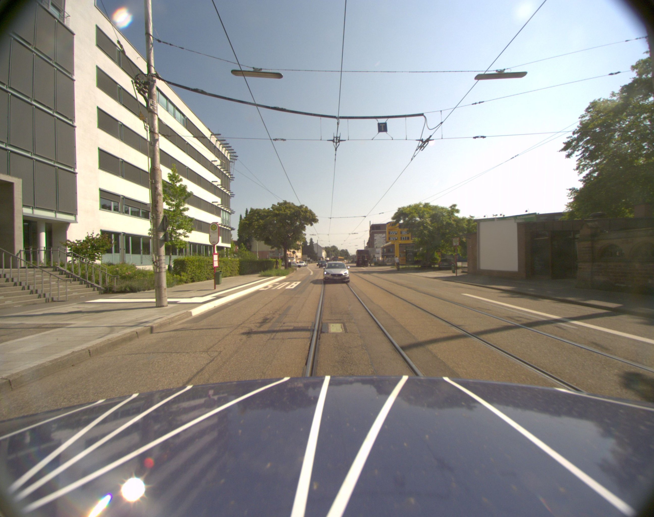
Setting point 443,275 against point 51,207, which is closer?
point 51,207

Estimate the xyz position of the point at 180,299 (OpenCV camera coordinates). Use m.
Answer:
(-6.52, 1.67, 10.14)

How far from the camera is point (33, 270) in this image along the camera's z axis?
10825mm

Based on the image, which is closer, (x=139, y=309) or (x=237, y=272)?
(x=139, y=309)

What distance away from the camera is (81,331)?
5.66 metres

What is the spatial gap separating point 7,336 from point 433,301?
1187 cm

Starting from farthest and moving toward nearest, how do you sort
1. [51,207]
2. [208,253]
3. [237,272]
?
[208,253]
[237,272]
[51,207]

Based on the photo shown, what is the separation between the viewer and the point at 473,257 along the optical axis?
18.7 meters

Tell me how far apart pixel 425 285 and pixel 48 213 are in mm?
22939

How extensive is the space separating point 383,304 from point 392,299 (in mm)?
1090

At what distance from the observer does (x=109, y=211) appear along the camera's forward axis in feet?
63.9

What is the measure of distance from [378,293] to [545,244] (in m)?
10.3

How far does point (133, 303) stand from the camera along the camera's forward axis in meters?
9.15

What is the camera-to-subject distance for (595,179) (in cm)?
2023

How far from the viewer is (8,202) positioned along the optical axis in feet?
35.1

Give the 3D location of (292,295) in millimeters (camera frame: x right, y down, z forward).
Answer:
(-1748, 1670, 11182)

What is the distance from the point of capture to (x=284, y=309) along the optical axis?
26.1ft

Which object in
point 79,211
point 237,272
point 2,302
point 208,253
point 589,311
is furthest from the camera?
point 208,253

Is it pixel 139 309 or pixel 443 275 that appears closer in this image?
pixel 139 309

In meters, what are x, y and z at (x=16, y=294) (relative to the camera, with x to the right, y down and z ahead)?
(-11.49, 1.22, 8.45)

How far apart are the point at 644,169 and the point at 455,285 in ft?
56.2

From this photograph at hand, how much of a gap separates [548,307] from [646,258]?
3.94 m

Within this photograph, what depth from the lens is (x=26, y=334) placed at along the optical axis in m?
5.44
